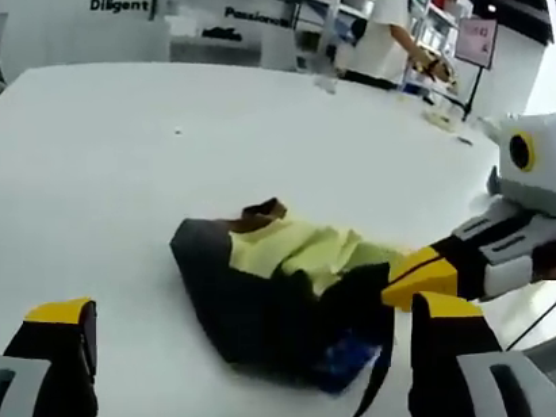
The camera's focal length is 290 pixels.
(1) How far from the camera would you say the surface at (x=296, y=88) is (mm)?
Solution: 1004 millimetres.
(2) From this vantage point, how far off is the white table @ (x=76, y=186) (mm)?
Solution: 332 millimetres.
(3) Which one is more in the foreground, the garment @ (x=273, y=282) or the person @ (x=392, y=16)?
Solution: The garment.
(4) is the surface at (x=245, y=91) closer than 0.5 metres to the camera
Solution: No.
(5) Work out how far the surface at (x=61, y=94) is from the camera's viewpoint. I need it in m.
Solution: 0.536 metres.
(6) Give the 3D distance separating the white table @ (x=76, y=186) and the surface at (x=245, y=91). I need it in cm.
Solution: 62.8 centimetres.
